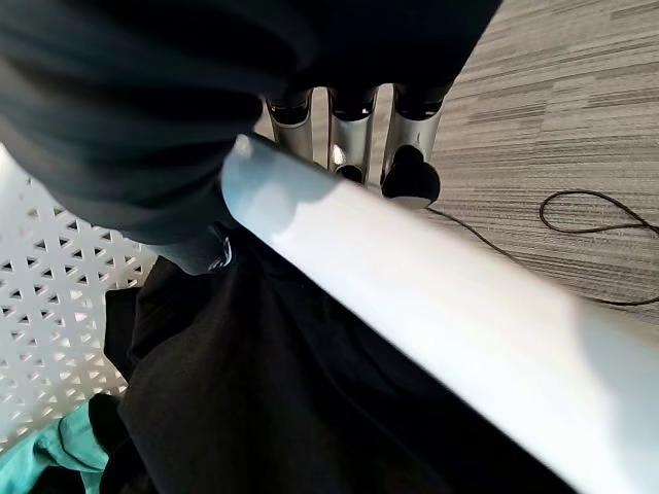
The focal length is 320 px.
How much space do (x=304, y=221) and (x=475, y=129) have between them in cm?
96.6

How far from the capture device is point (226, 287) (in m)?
0.120

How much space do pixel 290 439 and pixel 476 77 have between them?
110.8 cm

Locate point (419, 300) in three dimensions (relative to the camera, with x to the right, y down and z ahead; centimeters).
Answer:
(2.2, 0.8, 6.7)

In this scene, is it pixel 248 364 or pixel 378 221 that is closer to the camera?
pixel 378 221

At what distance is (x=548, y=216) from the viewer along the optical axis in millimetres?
686

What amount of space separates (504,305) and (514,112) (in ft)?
3.152

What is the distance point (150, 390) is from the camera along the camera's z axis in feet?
0.370

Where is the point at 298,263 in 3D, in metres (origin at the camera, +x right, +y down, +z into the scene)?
(-0.004, 0.000, 0.086)

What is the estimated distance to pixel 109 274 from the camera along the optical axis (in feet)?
0.625

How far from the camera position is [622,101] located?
0.661 m

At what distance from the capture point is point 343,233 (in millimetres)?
76

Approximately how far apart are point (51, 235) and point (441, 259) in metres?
0.194

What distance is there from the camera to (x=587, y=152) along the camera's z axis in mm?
676

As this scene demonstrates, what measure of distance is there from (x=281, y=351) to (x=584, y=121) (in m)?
0.899

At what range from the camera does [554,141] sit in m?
0.727

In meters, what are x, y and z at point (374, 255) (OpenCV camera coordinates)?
(0.013, -0.002, 0.073)

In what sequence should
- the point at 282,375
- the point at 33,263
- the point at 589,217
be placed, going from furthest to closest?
the point at 589,217
the point at 33,263
the point at 282,375

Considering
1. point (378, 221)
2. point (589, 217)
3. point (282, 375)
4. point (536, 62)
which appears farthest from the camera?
point (536, 62)

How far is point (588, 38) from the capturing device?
74.7 cm

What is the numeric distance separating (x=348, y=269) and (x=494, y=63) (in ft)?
3.621

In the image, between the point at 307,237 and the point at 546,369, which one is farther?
the point at 307,237

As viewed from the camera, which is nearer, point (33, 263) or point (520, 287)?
point (520, 287)
